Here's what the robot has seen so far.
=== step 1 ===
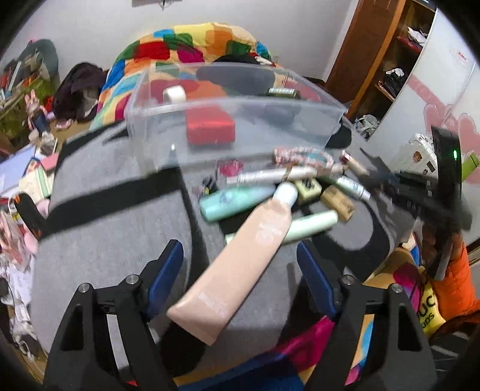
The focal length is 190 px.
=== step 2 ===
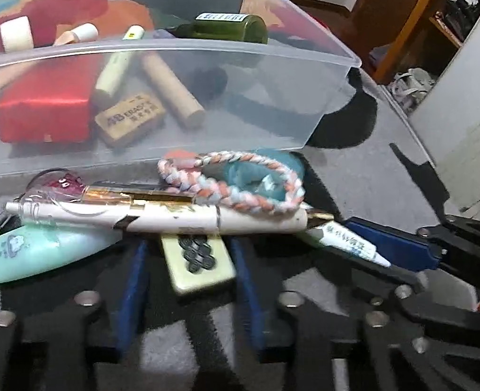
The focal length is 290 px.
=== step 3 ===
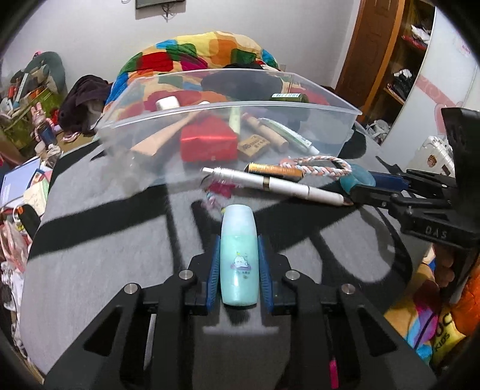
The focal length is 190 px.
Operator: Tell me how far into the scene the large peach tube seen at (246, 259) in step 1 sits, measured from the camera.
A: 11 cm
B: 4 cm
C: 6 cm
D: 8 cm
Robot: A
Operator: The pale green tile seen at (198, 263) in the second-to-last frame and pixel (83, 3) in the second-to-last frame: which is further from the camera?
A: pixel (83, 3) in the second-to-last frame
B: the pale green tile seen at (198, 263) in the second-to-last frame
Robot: A
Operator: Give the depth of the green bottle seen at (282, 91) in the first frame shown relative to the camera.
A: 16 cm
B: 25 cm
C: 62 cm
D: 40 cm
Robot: B
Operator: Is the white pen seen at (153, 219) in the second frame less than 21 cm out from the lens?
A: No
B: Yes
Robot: B
